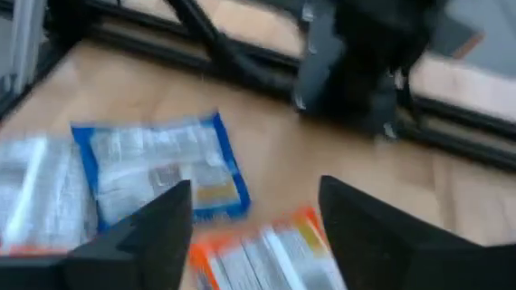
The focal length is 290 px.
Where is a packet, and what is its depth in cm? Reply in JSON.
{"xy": [138, 158], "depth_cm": 26.1}
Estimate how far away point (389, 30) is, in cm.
24.7
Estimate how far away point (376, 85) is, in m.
0.32
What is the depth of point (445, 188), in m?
0.32
